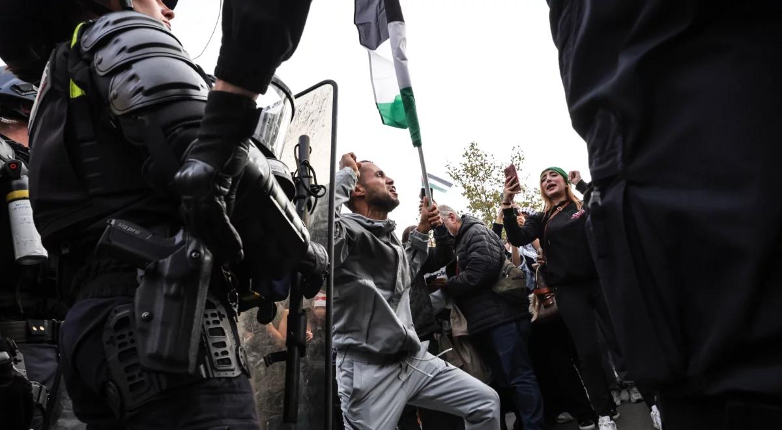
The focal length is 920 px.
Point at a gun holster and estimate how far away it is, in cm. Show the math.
Pixel: (163, 293)
Edges: (141, 227), (185, 372)
Span in pixels = sqrt((185 - 141)^2 + (372 - 227)^2) = 152 px
Real span ≈ 28.4 cm
Distance from the camera = focal length * real span / span in pixels = 920 * 28.4 / 152 = 171.9 cm
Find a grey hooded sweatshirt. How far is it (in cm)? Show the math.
Pixel: (369, 277)
Edges: (343, 169), (390, 353)
Span in pixels = sqrt((390 - 343)^2 + (353 - 169)^2) = 190 px
Real span ≈ 64.0 cm
Distance from the camera = focal length * real span / span in pixels = 920 * 64.0 / 190 = 309.9 cm
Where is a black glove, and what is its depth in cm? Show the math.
Pixel: (216, 172)
Edges: (206, 245), (227, 92)
Span in pixels = sqrt((227 - 206)^2 + (245 - 92)^2) = 154 px
Real span ≈ 29.1 cm
Distance from the camera = focal length * real span / span in pixels = 920 * 29.1 / 154 = 173.8 cm
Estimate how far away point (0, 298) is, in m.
2.493
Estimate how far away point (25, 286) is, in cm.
252.2
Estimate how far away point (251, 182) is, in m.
1.817
